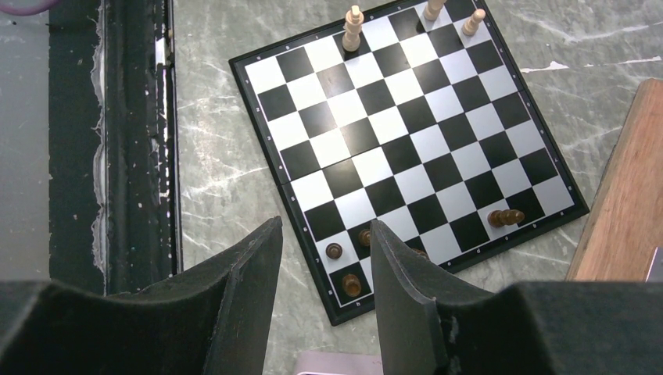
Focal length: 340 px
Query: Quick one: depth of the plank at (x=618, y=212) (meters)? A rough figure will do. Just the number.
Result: 0.34
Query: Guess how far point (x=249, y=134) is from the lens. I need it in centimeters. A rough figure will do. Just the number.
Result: 35
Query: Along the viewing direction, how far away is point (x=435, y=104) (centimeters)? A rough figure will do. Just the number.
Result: 35
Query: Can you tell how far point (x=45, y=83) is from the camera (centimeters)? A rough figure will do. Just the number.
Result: 35
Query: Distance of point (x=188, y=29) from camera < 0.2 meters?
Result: no
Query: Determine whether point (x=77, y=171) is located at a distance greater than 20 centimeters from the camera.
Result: yes
